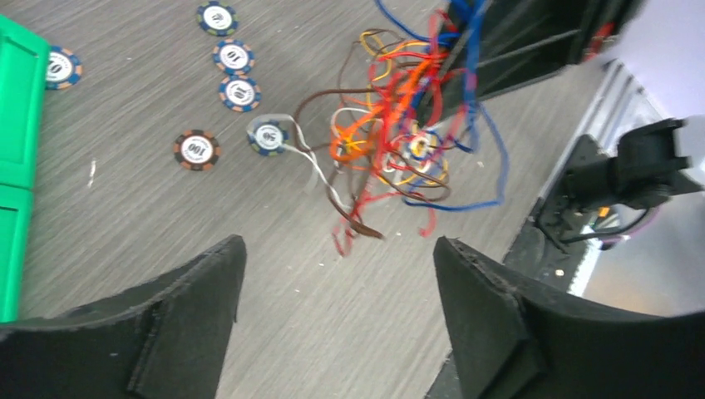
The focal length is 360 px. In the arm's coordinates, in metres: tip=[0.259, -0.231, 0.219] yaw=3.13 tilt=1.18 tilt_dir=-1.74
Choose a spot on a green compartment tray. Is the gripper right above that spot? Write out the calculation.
Green compartment tray: pixel (22, 46)
Spot straight below the gripper: (267, 276)
Offset right in the picture: about -0.198 m
Offset up in the picture: about 0.158 m
Picture right, in the arm's axes = (cos(yaw), sin(yaw)) = (cos(3.13), sin(3.13)) = (-1.000, 0.012)
Picture up, in the arm's axes = (-sin(yaw), cos(yaw)) = (-0.012, -1.000)
Move = offset right * picture right + offset up * picture up = -0.198 * (-1.000, 0.012) + 0.158 * (-0.012, -1.000) = (0.196, -0.160) m
New position = tip + move = (0.259, -0.231) + (0.196, -0.160) = (0.455, -0.391) m
Distance to move = sqrt(0.196^2 + (-0.160)^2) = 0.253 m
Lined up (within 0.02 m)? 0.253 >= 0.02, so no
